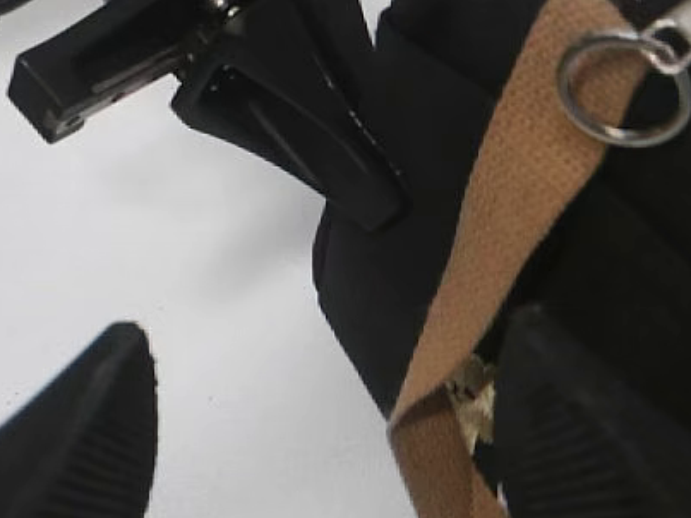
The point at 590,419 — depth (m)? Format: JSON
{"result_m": 0.091}
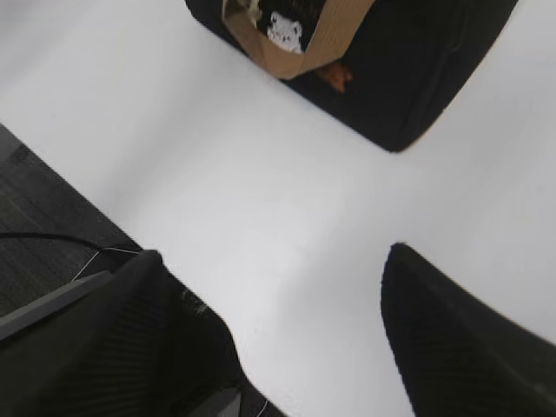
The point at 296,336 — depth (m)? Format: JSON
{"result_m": 0.368}
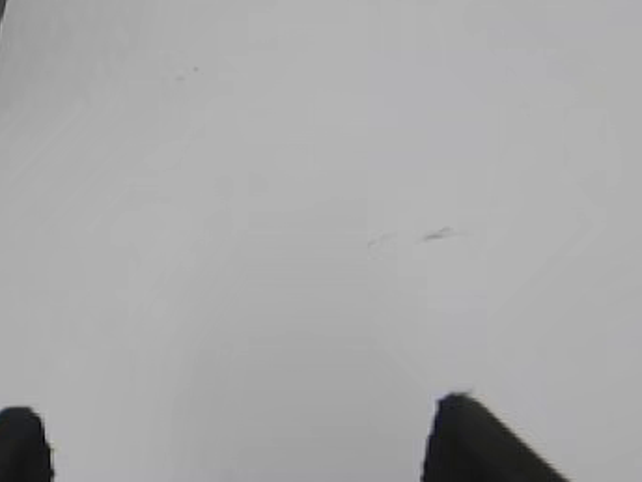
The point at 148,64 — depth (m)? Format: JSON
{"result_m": 0.457}
